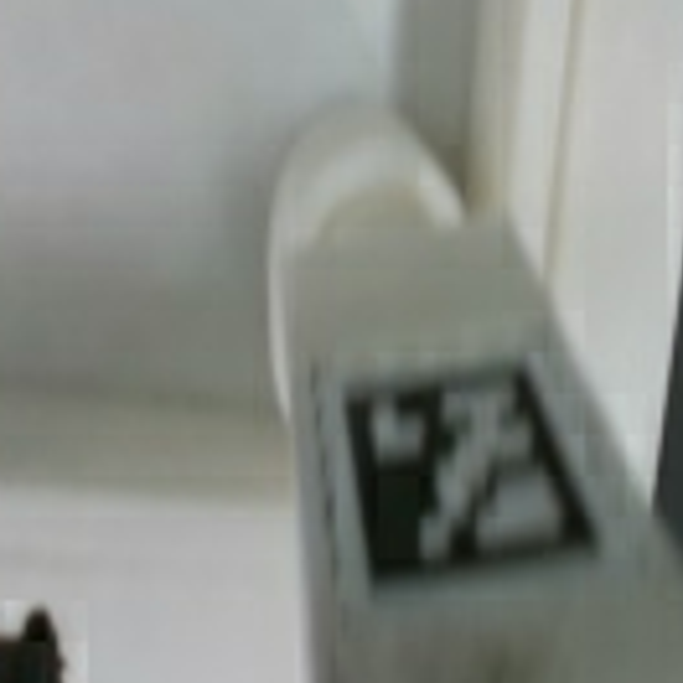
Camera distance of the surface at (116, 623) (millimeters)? 130 mm.
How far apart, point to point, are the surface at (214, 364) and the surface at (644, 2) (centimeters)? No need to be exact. 8 cm.
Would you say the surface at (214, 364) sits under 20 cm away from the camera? Yes.
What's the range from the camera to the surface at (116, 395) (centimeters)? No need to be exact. 15 cm.
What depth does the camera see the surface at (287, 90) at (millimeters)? 144 mm.
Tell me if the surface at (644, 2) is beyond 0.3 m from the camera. No.
